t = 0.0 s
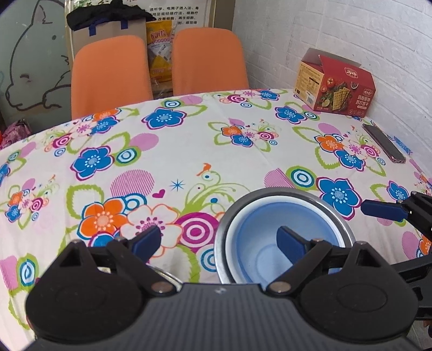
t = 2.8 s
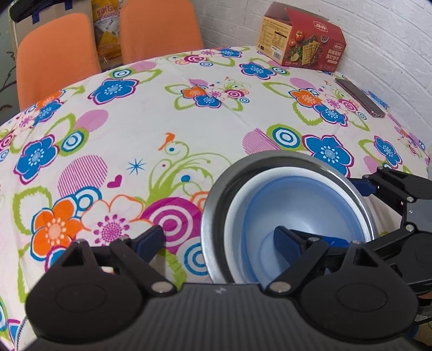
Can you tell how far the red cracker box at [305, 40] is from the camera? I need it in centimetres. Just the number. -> 36.9
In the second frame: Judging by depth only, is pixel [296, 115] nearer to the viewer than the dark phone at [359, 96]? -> Yes
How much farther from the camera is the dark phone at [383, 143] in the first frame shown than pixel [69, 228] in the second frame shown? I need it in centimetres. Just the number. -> 25.9
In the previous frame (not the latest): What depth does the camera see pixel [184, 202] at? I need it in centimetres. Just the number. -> 24.1
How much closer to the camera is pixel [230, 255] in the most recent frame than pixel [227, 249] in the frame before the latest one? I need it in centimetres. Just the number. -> 5.4
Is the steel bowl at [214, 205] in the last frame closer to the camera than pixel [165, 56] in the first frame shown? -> Yes
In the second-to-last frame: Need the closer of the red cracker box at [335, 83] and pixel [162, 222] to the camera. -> pixel [162, 222]
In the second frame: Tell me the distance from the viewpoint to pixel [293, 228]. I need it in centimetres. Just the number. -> 15.2
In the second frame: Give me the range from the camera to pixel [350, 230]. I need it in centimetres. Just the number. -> 12.9
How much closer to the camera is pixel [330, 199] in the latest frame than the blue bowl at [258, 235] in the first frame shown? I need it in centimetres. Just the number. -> 5.5
